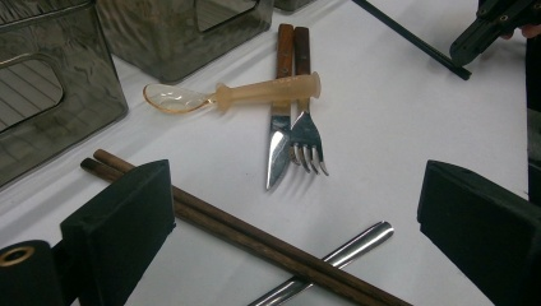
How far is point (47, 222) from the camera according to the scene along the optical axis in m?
0.142

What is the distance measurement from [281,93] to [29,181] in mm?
166

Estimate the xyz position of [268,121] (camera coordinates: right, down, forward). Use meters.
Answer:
(-0.002, -0.024, 0.209)

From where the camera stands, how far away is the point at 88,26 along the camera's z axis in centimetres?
14.5

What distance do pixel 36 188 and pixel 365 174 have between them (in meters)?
0.197

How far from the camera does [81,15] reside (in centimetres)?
14.0

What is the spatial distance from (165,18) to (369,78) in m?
0.184

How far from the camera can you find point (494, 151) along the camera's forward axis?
0.708 ft

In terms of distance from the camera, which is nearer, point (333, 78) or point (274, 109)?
point (274, 109)

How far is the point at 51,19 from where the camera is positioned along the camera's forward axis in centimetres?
13.0

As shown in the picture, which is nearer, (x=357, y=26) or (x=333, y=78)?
(x=333, y=78)

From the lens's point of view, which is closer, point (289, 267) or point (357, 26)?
point (289, 267)

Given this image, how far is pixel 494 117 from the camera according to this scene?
24.4 centimetres

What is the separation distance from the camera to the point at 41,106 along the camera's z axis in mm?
184

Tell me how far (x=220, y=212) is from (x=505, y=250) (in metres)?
0.120

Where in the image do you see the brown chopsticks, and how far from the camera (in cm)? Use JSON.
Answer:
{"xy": [243, 240], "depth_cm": 14.3}

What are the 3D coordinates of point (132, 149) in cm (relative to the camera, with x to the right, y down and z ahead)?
(-8.9, -0.2, 17.8)

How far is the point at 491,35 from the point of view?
10.05 inches
